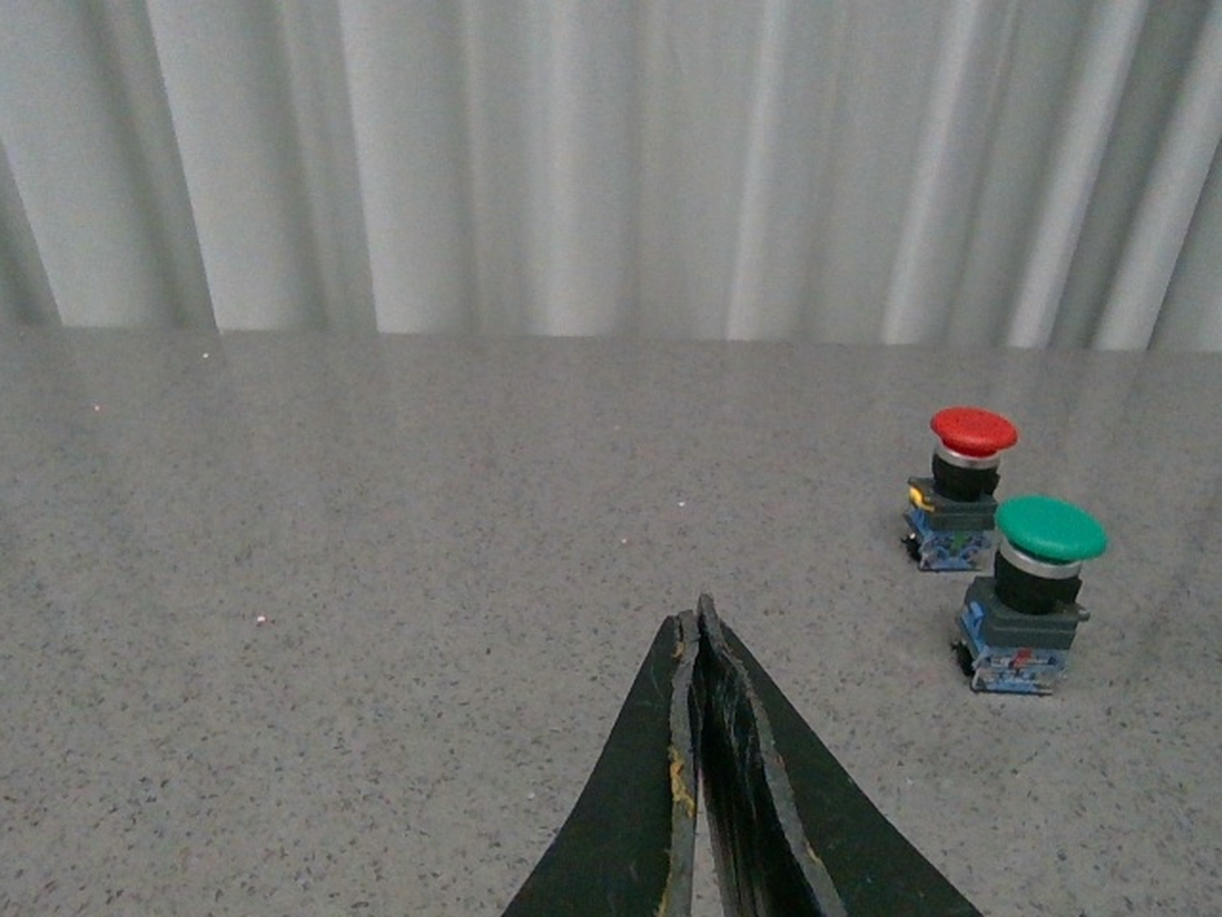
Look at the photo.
> What is the distance between the camera and the green-capped pushbutton near (1051, 530)?
11 inches.
> The red-capped pushbutton near (969, 430) less wide than 0.93 inches?
Nope.
